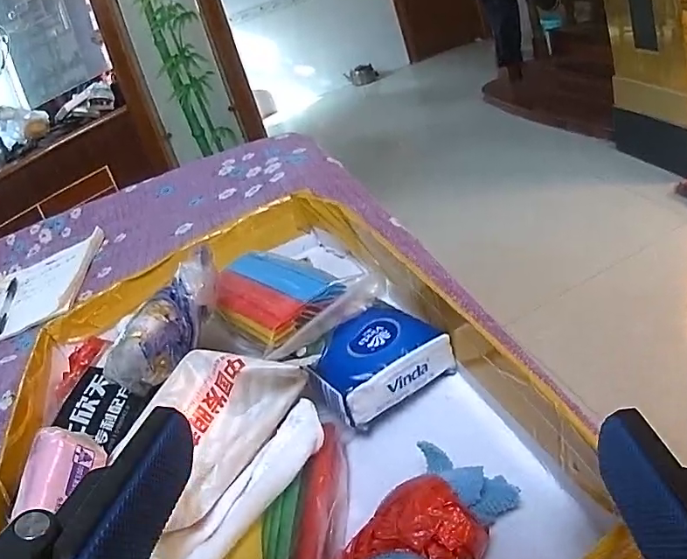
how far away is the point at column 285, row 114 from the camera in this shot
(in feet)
14.3 feet
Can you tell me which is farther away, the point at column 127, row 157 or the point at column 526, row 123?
the point at column 526, row 123
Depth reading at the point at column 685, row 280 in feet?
4.3 feet
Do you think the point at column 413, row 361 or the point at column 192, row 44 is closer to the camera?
the point at column 413, row 361
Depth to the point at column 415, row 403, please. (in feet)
0.8 feet
